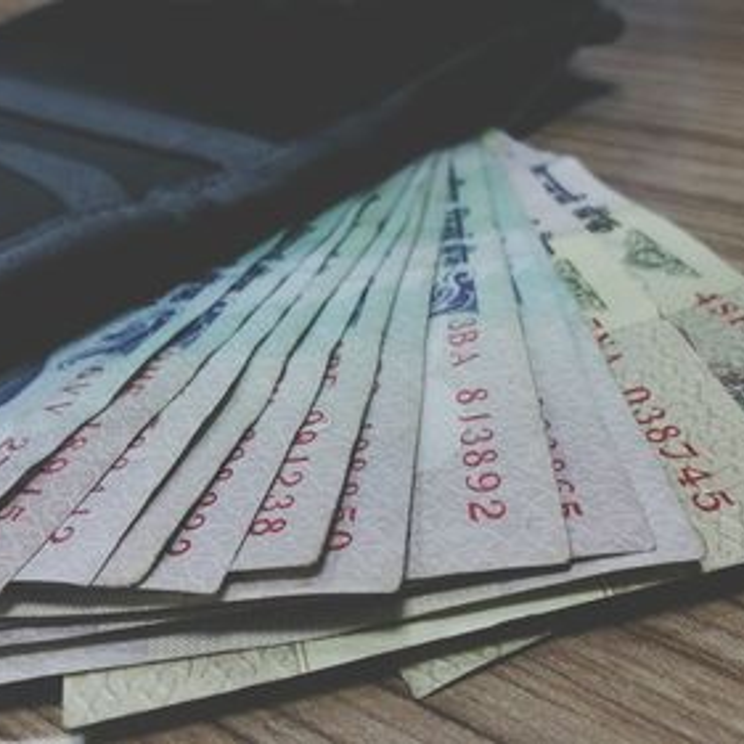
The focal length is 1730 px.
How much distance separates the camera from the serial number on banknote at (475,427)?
The serial number on banknote at (475,427) sits about 18.1 cm away.
